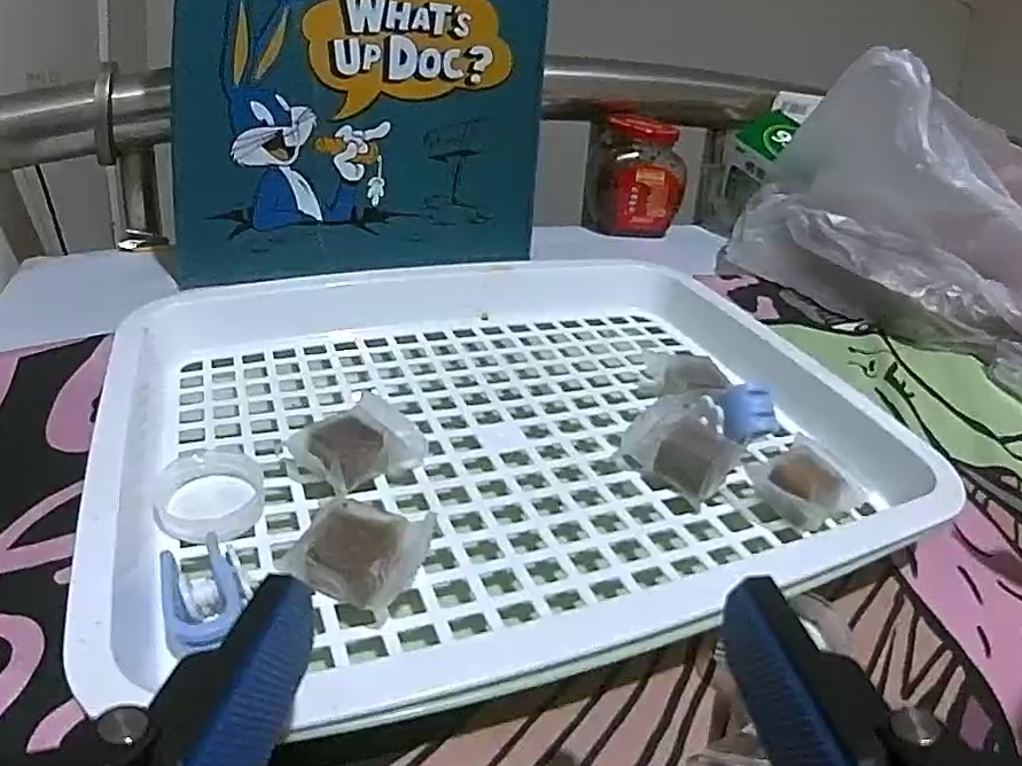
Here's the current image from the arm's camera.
[INFO] gripper opening for the red jar: 0.087 meters.
[INFO] the teal tote bag at (358, 39) to the white slotted tray at (556, 567) dist: 0.375 meters.
[INFO] viewer distance to the white slotted tray: 0.231 meters.
[INFO] distant one of the red jar, the teal tote bag: The red jar.
